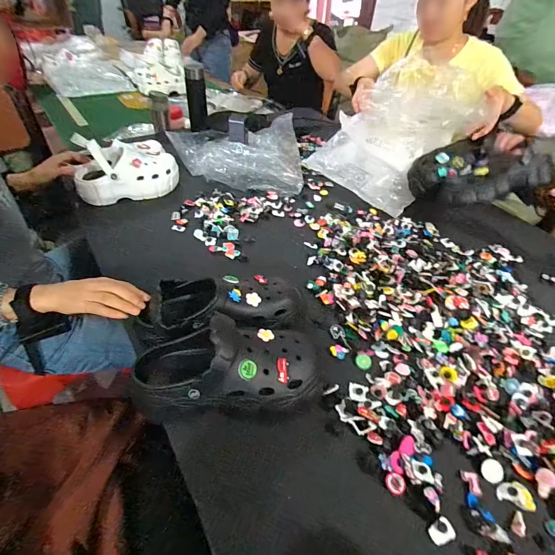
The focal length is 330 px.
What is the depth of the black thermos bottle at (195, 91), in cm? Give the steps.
Endpoints: (193, 60), (199, 131)
True span: about 23.8 cm
Span in the image = sqrt((199 - 193)^2 + (131 - 60)^2) = 71 px
Depth = focal length * true span / span in the image = 330 * 23.8 / 71 = 110.6 cm
